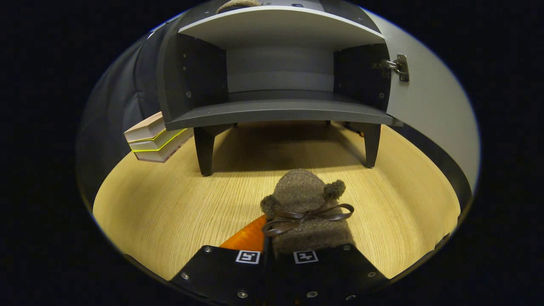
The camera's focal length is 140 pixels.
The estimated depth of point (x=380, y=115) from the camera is 0.148 metres.
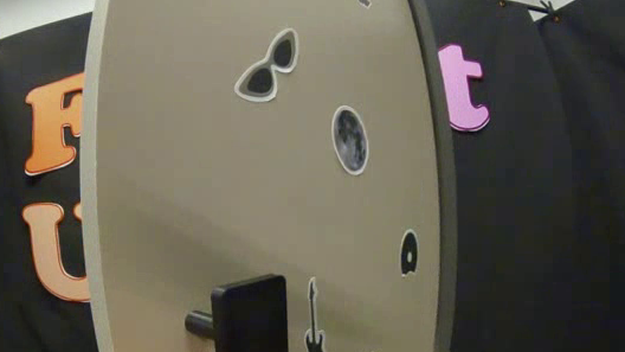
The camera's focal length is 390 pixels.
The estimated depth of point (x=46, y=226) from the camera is 0.816 metres.
